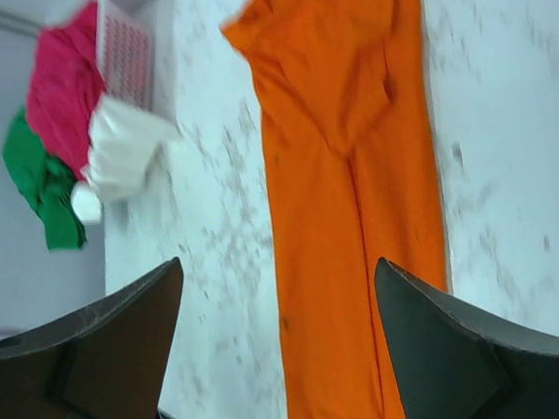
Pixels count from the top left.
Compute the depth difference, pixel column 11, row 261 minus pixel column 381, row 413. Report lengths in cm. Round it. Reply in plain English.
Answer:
The distance from the camera to pixel column 11, row 261 exceeds that to pixel column 381, row 413 by 36 cm.
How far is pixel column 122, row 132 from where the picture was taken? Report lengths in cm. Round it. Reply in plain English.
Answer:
Pixel column 122, row 132 appears at a camera distance of 55 cm.
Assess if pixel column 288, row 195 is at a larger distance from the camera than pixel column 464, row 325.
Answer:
yes
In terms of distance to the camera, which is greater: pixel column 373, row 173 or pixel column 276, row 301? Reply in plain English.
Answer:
For pixel column 373, row 173 versus pixel column 276, row 301, the deeper object is pixel column 276, row 301.
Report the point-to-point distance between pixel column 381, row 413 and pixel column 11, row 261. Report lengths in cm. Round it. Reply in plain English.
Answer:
Between pixel column 381, row 413 and pixel column 11, row 261, the distance is 71 cm.
